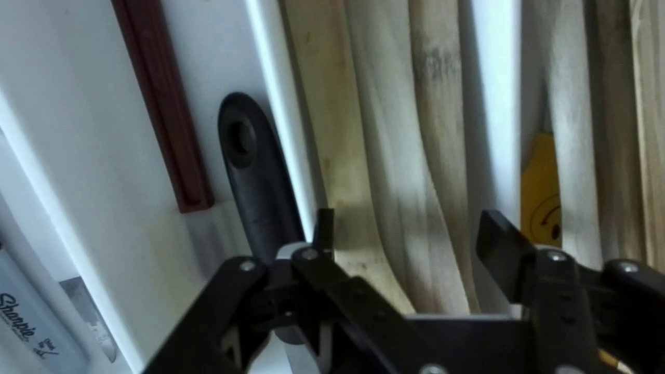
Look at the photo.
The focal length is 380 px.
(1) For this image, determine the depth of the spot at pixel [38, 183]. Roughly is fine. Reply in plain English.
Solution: Close to 6 inches.
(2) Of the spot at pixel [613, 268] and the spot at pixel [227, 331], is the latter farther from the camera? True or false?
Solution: false
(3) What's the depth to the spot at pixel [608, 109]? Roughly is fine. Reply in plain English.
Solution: The camera is 7 inches from the spot at pixel [608, 109].
